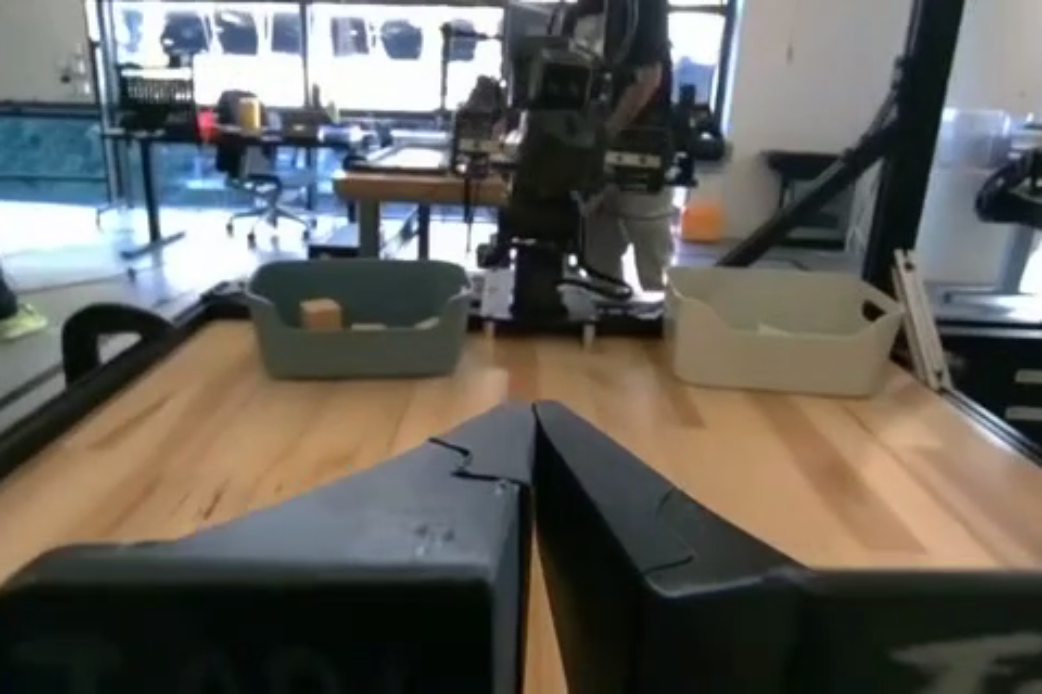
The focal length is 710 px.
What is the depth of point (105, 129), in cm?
440.3
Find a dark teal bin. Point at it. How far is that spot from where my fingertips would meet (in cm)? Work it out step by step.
Where the fingertips would meet: at (528, 433), depth ≈ 11.0 cm
Dark teal bin: at (391, 293), depth ≈ 73.0 cm
Forward = object depth − fingertip depth = 73.0 − 11.0 = 62.0 cm
Right of the fingertips ≈ -8.4 cm
Down from the fingertips ≈ -3.7 cm
Distance = √(forward² + right² + down²) = √(62.0² + (-8.4)² + (-3.7)²) = 62.7 cm
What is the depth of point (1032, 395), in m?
0.745
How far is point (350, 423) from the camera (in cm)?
55.1
